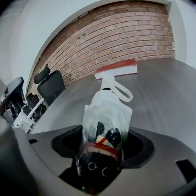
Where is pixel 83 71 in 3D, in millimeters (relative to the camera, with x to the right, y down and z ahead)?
(-215, -370, 758)

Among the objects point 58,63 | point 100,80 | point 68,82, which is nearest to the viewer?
point 100,80

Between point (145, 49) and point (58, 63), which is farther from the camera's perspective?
point (58, 63)

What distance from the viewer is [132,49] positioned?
0.443m

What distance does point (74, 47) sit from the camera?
555mm

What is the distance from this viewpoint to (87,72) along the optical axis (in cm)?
75.6

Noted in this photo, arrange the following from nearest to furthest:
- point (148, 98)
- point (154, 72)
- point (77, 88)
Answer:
1. point (148, 98)
2. point (154, 72)
3. point (77, 88)

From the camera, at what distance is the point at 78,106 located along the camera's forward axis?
0.255 metres

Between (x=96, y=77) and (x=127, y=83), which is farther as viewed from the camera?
(x=96, y=77)

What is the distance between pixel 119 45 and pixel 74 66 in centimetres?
62.5

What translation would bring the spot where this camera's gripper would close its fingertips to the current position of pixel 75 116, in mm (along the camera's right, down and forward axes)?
(-87, 18, 104)

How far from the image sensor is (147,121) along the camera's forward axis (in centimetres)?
9.7

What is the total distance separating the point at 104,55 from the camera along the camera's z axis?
56.6cm

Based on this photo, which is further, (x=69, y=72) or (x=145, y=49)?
(x=69, y=72)

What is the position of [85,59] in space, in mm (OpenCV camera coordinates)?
(-158, -475, 643)

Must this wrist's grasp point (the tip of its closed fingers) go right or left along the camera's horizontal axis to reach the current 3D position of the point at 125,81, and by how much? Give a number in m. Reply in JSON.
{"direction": "right", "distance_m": 0.123}

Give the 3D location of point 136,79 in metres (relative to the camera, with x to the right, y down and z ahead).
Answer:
(0.173, -0.085, 0.224)

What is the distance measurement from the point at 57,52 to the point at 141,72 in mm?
1040

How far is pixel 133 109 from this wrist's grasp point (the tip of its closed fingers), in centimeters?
9.8

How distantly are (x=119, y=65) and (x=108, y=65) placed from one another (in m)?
0.127

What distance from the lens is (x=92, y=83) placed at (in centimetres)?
38.0

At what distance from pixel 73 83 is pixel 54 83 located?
0.985 ft

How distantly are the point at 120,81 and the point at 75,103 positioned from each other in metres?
0.245

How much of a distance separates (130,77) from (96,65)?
1.780 ft

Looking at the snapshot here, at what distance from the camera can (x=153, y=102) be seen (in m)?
0.117

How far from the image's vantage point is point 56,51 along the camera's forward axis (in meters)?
0.609

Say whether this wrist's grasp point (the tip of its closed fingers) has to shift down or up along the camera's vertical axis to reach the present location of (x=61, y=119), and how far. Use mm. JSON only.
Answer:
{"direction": "down", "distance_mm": 46}
